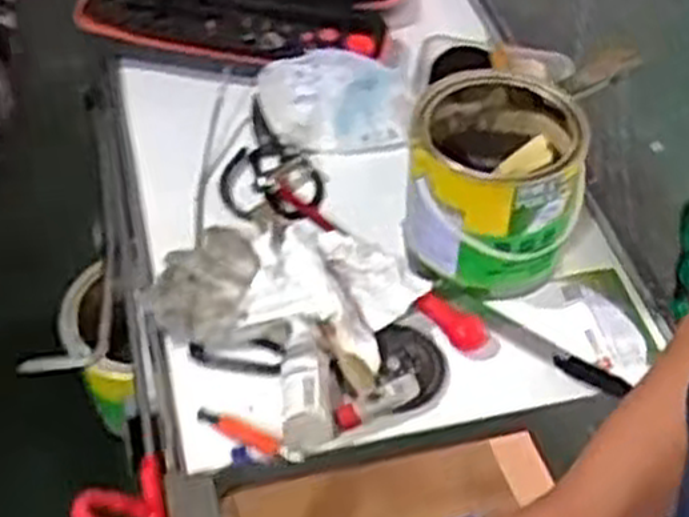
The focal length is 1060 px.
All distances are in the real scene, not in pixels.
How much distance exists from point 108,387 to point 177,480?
289 mm

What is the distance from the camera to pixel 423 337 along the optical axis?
972 millimetres

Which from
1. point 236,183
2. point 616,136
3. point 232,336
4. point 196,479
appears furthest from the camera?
point 616,136

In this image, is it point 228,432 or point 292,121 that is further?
point 292,121

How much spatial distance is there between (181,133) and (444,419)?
0.532 m

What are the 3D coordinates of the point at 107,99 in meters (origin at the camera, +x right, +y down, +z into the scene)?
(-0.273, -0.184, 1.224)

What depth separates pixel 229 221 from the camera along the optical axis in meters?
1.060

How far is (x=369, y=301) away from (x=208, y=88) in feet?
1.219

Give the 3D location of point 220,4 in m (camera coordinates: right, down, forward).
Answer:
(-0.142, -0.292, 1.219)

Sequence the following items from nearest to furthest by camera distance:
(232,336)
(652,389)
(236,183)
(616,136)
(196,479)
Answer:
(652,389), (196,479), (232,336), (236,183), (616,136)

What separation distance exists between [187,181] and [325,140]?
0.828ft

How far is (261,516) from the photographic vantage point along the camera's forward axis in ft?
4.382

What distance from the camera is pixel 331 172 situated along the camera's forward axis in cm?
113.5

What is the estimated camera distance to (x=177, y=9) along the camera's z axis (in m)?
1.236

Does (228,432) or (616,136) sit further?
(616,136)

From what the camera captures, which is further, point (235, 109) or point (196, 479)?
point (235, 109)

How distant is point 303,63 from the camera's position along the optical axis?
1.127 meters

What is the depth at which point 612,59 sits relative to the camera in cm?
99.4

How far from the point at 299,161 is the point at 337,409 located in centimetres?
33.2

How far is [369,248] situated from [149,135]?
371mm

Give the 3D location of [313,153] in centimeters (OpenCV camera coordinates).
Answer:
(-3.3, -11.3, 114.6)

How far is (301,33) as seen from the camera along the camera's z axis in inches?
47.98

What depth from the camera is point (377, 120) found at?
1144mm
